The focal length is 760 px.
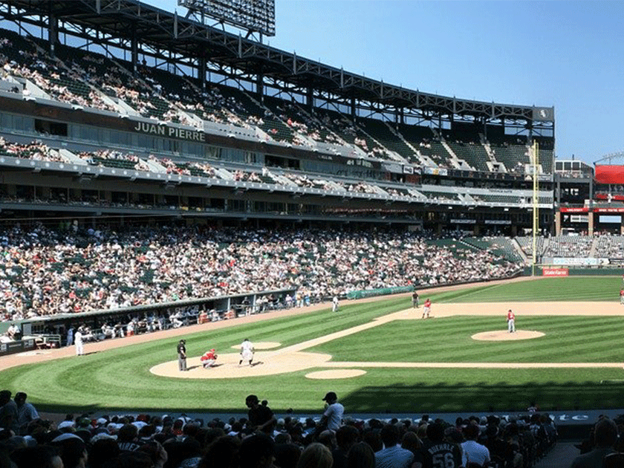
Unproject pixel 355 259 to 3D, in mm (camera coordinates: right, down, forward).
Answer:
(4156, 2449, 72851)

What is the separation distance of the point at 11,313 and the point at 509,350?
2384cm

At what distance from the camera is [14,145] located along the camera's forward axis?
167 ft

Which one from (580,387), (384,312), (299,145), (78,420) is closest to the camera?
(78,420)

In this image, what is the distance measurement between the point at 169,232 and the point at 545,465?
155 ft

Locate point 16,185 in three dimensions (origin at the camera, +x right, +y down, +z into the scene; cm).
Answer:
(-1952, -322, 5105)

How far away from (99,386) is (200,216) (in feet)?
128

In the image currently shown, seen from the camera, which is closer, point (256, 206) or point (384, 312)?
point (384, 312)

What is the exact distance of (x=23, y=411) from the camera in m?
15.1

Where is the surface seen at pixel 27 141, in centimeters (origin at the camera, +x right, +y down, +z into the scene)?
(-1947, -634, 5290)

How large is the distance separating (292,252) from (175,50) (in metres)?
25.9

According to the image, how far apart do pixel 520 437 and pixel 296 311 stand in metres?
39.9

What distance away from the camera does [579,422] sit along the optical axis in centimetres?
1940

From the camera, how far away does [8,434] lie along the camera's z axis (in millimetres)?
10444

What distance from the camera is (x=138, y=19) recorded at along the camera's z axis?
67.1 metres

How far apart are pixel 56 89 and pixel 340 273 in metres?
27.9

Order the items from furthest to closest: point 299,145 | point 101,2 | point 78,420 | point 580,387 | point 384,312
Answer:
point 299,145 > point 101,2 > point 384,312 > point 580,387 > point 78,420

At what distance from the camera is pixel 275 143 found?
248 ft

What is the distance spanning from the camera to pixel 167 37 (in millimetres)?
73027

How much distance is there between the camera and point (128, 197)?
196 feet

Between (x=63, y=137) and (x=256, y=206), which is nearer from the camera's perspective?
(x=63, y=137)

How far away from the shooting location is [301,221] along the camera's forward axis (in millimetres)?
79373
